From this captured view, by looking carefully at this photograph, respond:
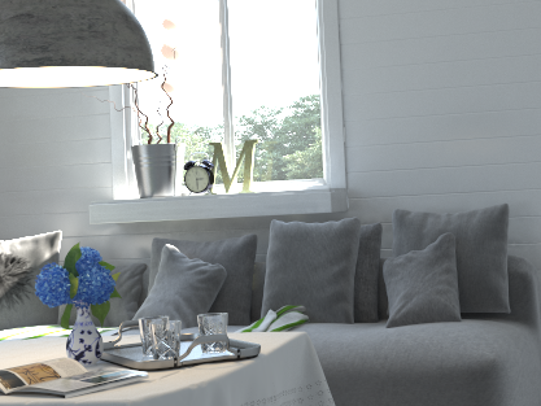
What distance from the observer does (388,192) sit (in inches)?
257

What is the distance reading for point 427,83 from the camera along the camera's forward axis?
6417mm

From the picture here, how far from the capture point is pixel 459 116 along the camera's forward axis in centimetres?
635

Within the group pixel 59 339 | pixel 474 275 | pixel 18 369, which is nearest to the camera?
pixel 18 369

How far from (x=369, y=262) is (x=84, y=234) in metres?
2.00

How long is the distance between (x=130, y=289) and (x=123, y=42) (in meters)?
3.30

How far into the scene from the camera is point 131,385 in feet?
10.3

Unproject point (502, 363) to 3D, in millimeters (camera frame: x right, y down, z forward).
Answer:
(1017, 708, 5013)

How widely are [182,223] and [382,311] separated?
1.50 m

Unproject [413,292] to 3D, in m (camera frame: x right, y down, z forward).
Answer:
(0.70, 0.44, 5.63)

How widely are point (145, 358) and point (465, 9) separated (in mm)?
3460

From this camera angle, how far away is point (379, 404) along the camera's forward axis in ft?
16.8

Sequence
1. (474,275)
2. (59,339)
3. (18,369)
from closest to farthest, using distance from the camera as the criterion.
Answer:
(18,369), (59,339), (474,275)

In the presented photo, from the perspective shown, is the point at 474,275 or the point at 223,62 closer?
the point at 474,275

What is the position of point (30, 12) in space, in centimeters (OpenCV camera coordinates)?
(-68, -55, 338)

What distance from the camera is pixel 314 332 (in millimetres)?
5574

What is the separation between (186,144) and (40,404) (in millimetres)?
4209

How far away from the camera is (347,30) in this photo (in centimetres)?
659

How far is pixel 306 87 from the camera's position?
266 inches

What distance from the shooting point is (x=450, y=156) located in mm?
6377

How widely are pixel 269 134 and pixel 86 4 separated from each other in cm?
347

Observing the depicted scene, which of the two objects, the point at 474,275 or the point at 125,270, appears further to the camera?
the point at 125,270
